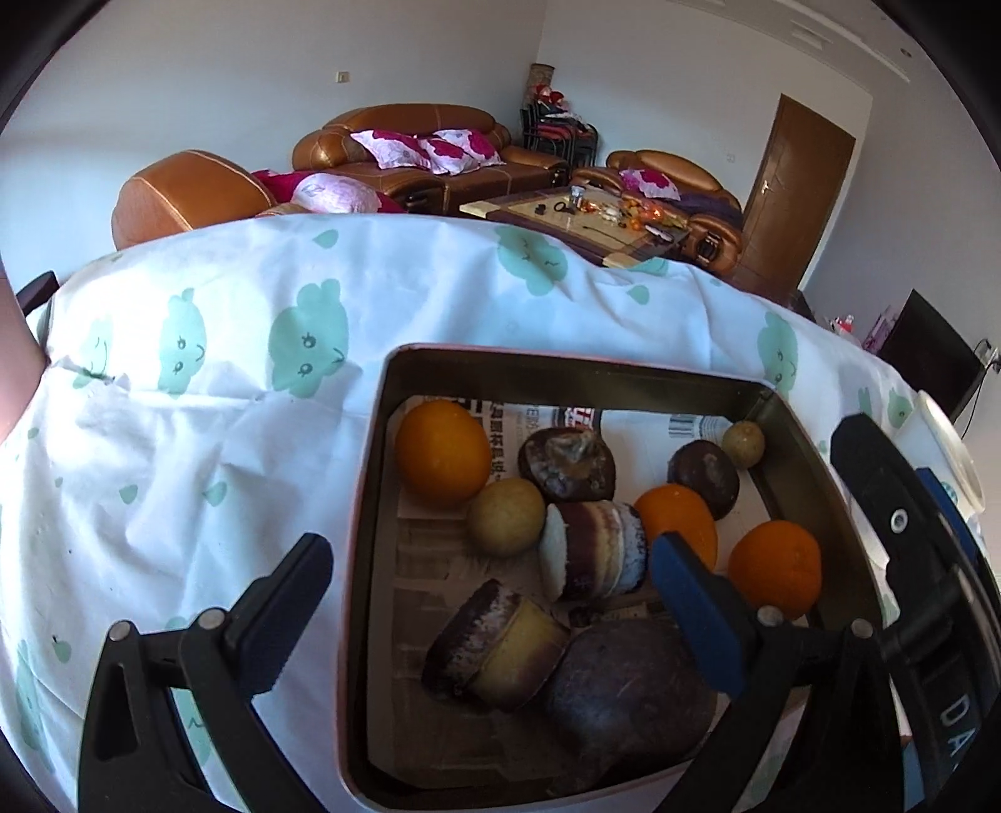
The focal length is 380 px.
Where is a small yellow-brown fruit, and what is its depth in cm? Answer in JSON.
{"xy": [505, 518], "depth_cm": 12.6}
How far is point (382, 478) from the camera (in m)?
0.151
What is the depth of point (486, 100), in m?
2.596
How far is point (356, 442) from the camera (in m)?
0.164
